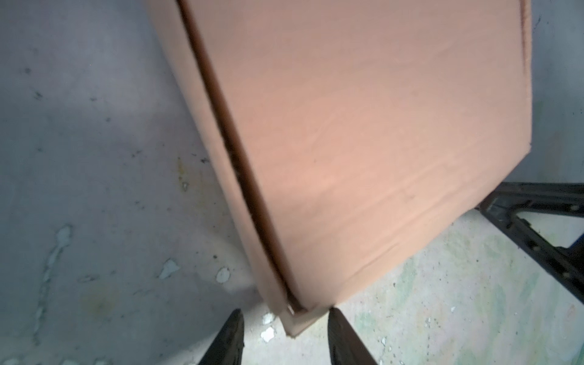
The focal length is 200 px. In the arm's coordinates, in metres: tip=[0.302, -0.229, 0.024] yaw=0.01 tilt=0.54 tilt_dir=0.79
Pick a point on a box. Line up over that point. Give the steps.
Box: pixel (359, 108)
Where the gripper would land: (270, 299)
Gap right in the picture ≈ 0.021 m
Gap up in the picture ≈ 0.083 m
Picture right, in the arm's axes = (cos(yaw), sin(yaw)) = (cos(0.01), sin(0.01)) = (1.000, 0.010)
Picture up, in the arm's axes = (-sin(yaw), cos(yaw)) = (-0.010, 1.000)
Move = gap right × picture right + gap up × picture up = 0.021 × (1.000, 0.010) + 0.083 × (-0.010, 1.000) = (0.020, 0.083) m
Target = tip + move = (0.302, -0.229) + (0.020, 0.083) = (0.322, -0.146) m
Distance to move = √(0.020² + 0.083²) = 0.085 m
Lined up already (within 0.02 m)? 0.085 ≥ 0.02, so no
